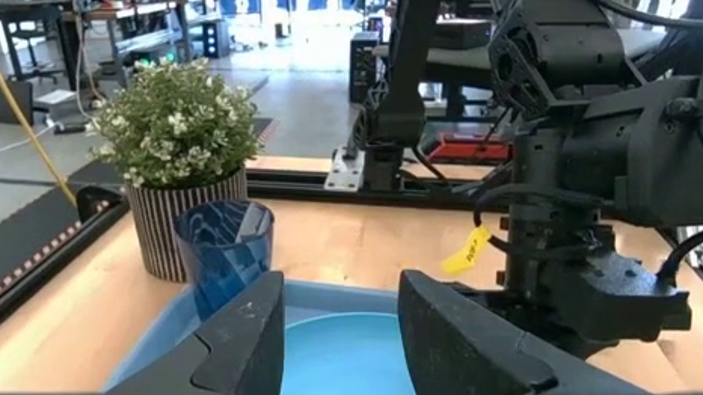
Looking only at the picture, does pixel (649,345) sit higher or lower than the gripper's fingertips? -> lower
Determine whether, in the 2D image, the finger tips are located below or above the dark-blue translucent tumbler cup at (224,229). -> below
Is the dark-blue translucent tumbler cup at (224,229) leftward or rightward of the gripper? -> left
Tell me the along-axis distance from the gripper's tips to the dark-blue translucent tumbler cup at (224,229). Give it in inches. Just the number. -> 13.9
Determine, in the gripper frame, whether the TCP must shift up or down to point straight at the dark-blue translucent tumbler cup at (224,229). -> down
